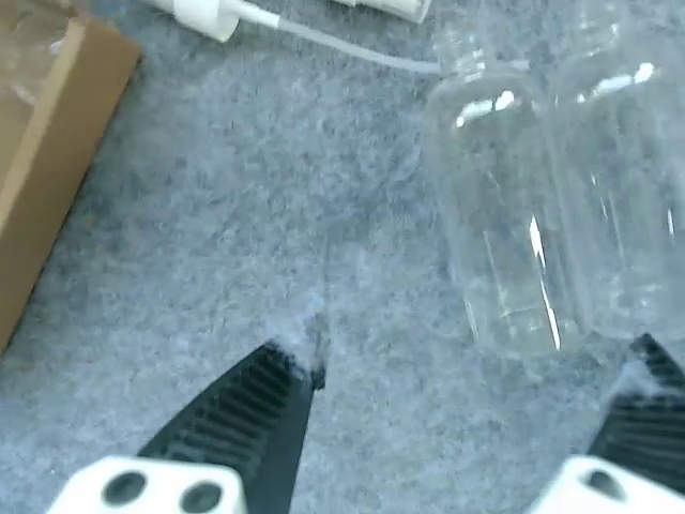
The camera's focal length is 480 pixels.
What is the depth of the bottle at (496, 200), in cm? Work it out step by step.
Real span ≈ 13.0 cm
Endpoints: (466, 28), (524, 356)
Span in the image = √((524 - 466)² + (356 - 28)²) = 333 px
Distance = focal length × real span / span in the image = 480 × 13.0 / 333 = 18.7 cm
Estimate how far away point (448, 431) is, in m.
0.211
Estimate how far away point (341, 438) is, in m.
0.215
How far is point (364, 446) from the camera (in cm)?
21.5
